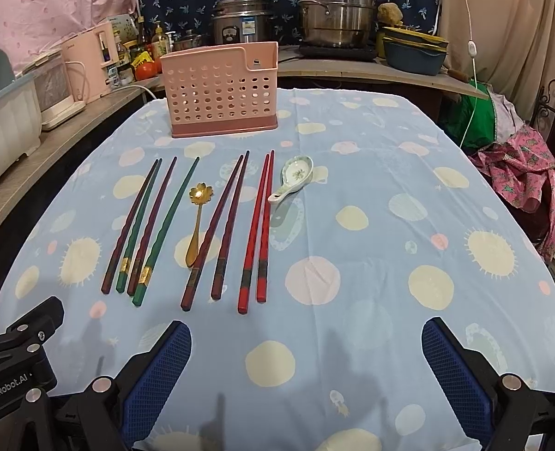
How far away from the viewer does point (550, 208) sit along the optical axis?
2.064 ft

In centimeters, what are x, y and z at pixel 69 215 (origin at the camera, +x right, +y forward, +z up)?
(-30.0, 33.0, 2.0)

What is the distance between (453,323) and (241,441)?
0.604 feet

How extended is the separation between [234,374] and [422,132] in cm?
48.8

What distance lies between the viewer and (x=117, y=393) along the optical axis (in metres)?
0.06

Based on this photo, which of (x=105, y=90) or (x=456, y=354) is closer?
(x=456, y=354)

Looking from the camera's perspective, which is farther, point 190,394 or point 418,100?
point 418,100

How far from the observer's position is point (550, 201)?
2.081 feet

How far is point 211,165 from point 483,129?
970 mm

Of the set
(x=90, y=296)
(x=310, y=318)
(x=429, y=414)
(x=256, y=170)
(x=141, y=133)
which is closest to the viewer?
(x=429, y=414)

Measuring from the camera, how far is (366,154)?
382mm

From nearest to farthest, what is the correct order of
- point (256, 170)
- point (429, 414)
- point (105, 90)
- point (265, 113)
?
point (429, 414) → point (256, 170) → point (265, 113) → point (105, 90)

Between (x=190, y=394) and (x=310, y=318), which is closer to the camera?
(x=190, y=394)

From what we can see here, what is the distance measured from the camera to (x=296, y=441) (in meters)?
0.14

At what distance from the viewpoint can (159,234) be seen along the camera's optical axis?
28.6cm

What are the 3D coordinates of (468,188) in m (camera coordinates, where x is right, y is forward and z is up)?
(0.256, 0.322, 0.054)

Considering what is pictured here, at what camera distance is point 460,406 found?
6.3 centimetres

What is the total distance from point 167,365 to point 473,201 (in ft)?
1.20

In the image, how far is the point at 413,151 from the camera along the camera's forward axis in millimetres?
393

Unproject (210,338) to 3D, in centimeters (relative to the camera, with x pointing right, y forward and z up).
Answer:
(-5.2, 20.0, -8.3)

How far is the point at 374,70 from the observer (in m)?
0.77

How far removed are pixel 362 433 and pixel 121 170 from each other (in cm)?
44.9

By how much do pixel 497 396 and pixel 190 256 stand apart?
255 mm
